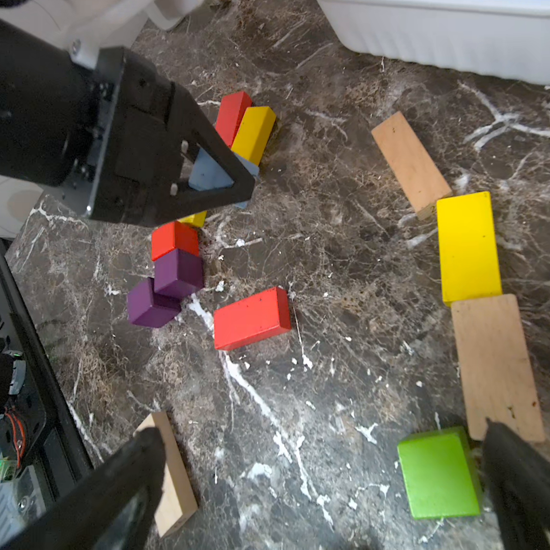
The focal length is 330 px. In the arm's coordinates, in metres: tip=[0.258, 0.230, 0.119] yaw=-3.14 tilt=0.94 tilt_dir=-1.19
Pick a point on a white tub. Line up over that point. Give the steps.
White tub: at (487, 39)
Spot straight below the gripper: (408, 422)
Offset right in the image ~ 0.073 m
Offset up in the image ~ 0.194 m
Image right, in the arm's axes = (cos(yaw), sin(yaw)) = (cos(-3.14), sin(-3.14)) = (-1.000, -0.002)
Image up, in the arm's axes = (-sin(yaw), cos(yaw)) = (0.002, -1.000)
Move = offset right * image right + offset up * image up = 0.073 * (-1.000, -0.002) + 0.194 * (0.002, -1.000) = (-0.073, -0.194) m
Goal = tip + move = (0.258, 0.230) + (-0.073, -0.194) = (0.185, 0.036) m
Distance to move = sqrt((-0.073)**2 + (-0.194)**2) = 0.207 m
Lined up before the move (within 0.02 m)? 0.207 >= 0.02, so no
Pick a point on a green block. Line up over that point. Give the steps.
Green block: at (438, 471)
Spot straight below the gripper: (408, 422)
Offset right in the image ~ 0.018 m
Offset up in the image ~ -0.017 m
Image right, in the arm's axes = (cos(yaw), sin(yaw)) = (cos(-3.14), sin(-3.14)) = (-1.000, -0.002)
Image up, in the arm's axes = (-sin(yaw), cos(yaw)) = (0.002, -1.000)
Move = offset right * image right + offset up * image up = 0.018 * (-1.000, -0.002) + (-0.017) * (0.002, -1.000) = (-0.018, 0.017) m
Goal = tip + move = (0.258, 0.230) + (-0.018, 0.017) = (0.240, 0.247) m
Distance to move = sqrt((-0.018)**2 + 0.017**2) = 0.025 m
Lined up before the move (within 0.02 m)? 0.025 >= 0.02, so no
